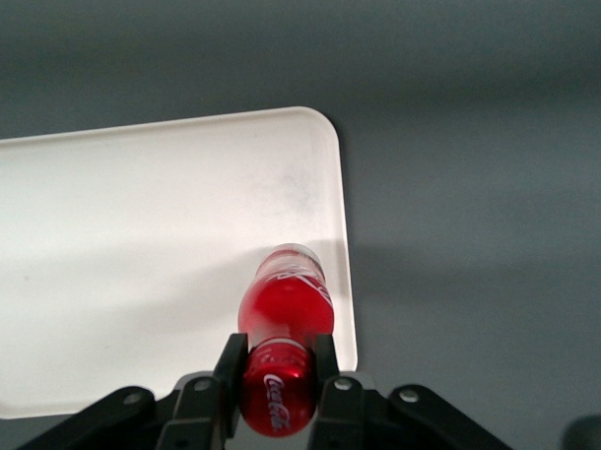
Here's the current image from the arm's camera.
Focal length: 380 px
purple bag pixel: can't see any purple bag
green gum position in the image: not found
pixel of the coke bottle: (282, 327)
